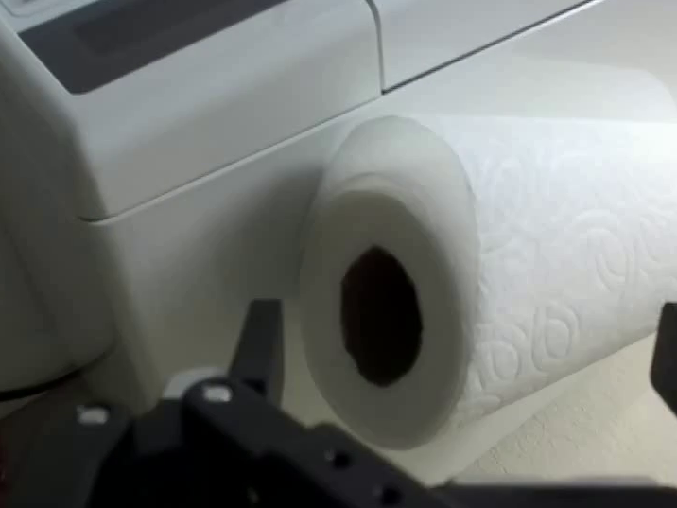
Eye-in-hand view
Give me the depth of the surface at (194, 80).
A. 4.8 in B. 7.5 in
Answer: B
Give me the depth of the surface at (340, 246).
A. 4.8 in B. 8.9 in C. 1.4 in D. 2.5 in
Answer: B
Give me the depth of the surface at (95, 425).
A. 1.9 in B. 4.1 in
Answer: B
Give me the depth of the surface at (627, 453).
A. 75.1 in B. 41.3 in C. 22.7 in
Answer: C
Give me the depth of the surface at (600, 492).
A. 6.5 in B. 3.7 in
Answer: B
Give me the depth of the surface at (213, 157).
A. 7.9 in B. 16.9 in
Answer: A
